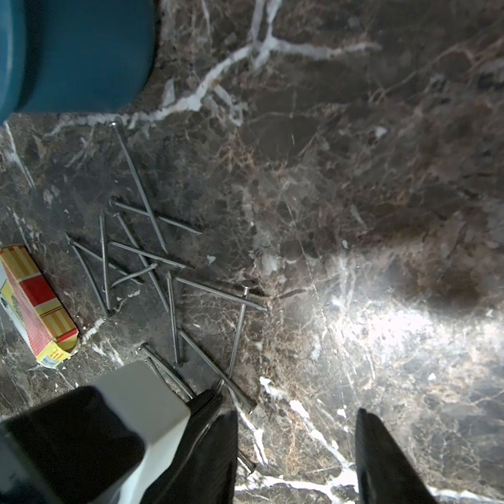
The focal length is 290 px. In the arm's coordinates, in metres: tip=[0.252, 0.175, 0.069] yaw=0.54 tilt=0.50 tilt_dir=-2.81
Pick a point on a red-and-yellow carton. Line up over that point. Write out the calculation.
Red-and-yellow carton: at (31, 304)
Where the gripper would land: (349, 331)
Gap right in the picture: about -0.282 m
Gap up in the picture: about -0.044 m, after correcting for the viewing angle (in raw pixels, the point is above the landing spot)
Picture right, in the arm's axes = (cos(yaw), sin(yaw)) = (cos(0.54), sin(0.54)) = (0.858, 0.514)
Picture up, in the arm's axes = (-sin(yaw), cos(yaw)) = (-0.514, 0.858)
Move = gap right * picture right + gap up * picture up = -0.282 * (0.858, 0.514) + (-0.044) * (-0.514, 0.858) = (-0.219, -0.183) m
New position = tip + move = (0.252, 0.175) + (-0.219, -0.183) = (0.033, -0.008) m
Distance to move = sqrt((-0.219)^2 + (-0.183)^2) = 0.285 m
Lined up before moving (within 0.02 m)? 0.285 >= 0.02, so no
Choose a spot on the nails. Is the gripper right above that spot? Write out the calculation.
Nails: at (145, 254)
Where the gripper would land: (349, 331)
Gap right in the picture: about -0.137 m
Gap up in the picture: about 0.018 m
Picture right, in the arm's axes = (cos(yaw), sin(yaw)) = (cos(0.54), sin(0.54)) = (0.858, 0.514)
Picture up, in the arm's axes = (-sin(yaw), cos(yaw)) = (-0.514, 0.858)
Move = gap right * picture right + gap up * picture up = -0.137 * (0.858, 0.514) + 0.018 * (-0.514, 0.858) = (-0.127, -0.055) m
New position = tip + move = (0.252, 0.175) + (-0.127, -0.055) = (0.125, 0.120) m
Distance to move = sqrt((-0.127)^2 + (-0.055)^2) = 0.138 m
Lined up (within 0.02 m)? 0.138 >= 0.02, so no
